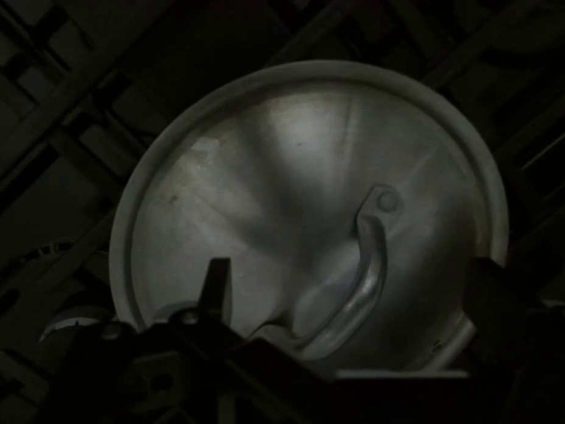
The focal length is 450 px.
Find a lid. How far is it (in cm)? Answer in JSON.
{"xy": [318, 177], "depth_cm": 20.6}
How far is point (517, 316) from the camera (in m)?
0.13
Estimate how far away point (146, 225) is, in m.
0.21
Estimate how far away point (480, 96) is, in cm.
22.0
